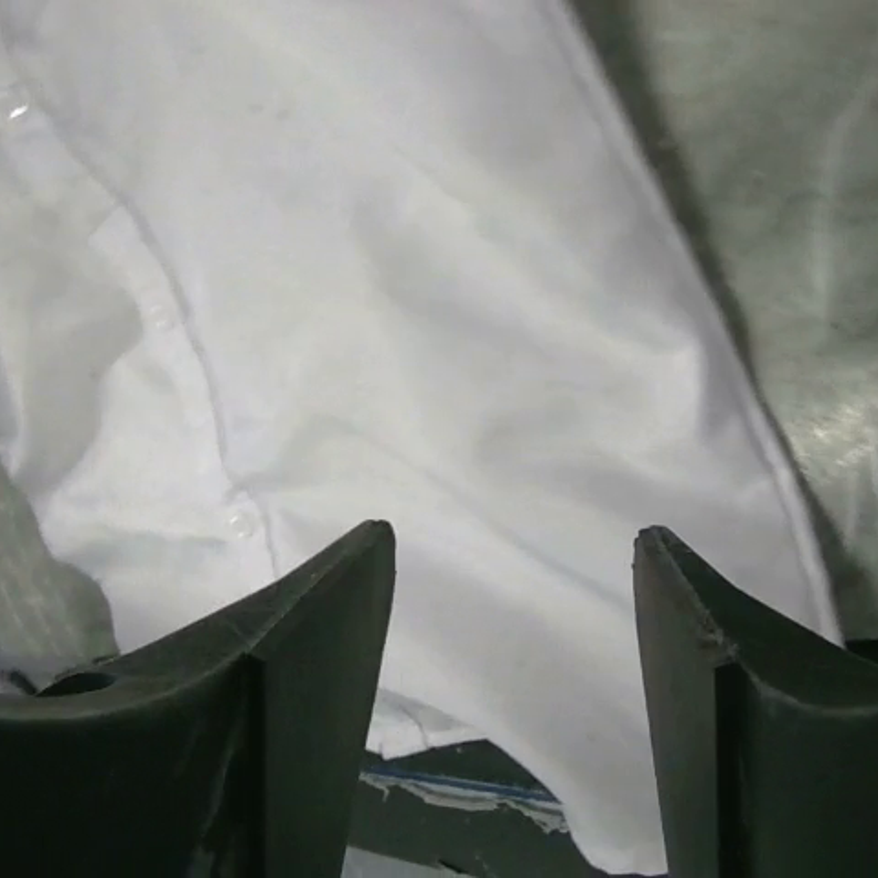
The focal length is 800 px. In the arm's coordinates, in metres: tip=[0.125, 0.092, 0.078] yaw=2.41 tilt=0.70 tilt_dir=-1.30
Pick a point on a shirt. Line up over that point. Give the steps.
Shirt: at (258, 238)
Where the gripper would land: (664, 413)
Gap right in the picture ≈ -0.138 m
Gap up in the picture ≈ 0.023 m
Picture right, in the arm's axes = (cos(yaw), sin(yaw)) = (cos(2.41), sin(2.41)) = (-0.744, 0.668)
Picture up, in the arm's axes = (-sin(yaw), cos(yaw)) = (-0.668, -0.744)
Move = gap right * picture right + gap up * picture up = -0.138 * (-0.744, 0.668) + 0.023 * (-0.668, -0.744) = (0.087, -0.109) m
New position = tip + move = (0.125, 0.092) + (0.087, -0.109) = (0.212, -0.017) m
Distance to move = sqrt(0.087^2 + (-0.109)^2) = 0.139 m
Lined up before the move (within 0.02 m)? 0.139 >= 0.02, so no
